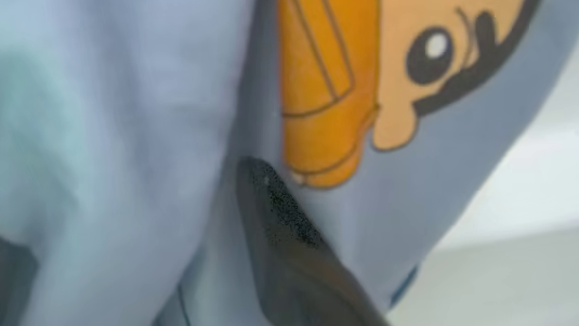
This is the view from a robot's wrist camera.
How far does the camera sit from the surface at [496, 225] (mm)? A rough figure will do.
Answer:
146
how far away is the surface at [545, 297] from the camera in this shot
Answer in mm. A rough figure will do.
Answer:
256
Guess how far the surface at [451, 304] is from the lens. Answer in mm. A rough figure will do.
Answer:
246
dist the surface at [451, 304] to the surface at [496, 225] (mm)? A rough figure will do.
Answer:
110
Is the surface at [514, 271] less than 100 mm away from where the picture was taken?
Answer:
no
